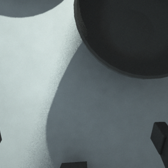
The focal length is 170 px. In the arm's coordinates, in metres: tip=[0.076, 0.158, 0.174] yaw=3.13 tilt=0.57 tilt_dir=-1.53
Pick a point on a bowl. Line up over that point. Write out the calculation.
Bowl: pixel (140, 35)
Where the gripper would land: (80, 121)
Error right in the image ≈ 0.080 m
Error up in the image ≈ 0.114 m
Image right, in the arm's axes = (cos(yaw), sin(yaw)) = (cos(3.13), sin(3.13)) = (-1.000, 0.012)
Image up, in the arm's axes = (-sin(yaw), cos(yaw)) = (-0.012, -1.000)
Move = error right * image right + error up * image up = 0.080 * (-1.000, 0.012) + 0.114 * (-0.012, -1.000) = (-0.081, -0.113) m
Goal = tip + move = (0.076, 0.158) + (-0.081, -0.113) = (-0.005, 0.045) m
Distance to move = sqrt((-0.081)^2 + (-0.113)^2) = 0.139 m
Lined up before moving (within 0.02 m)? 0.139 >= 0.02, so no
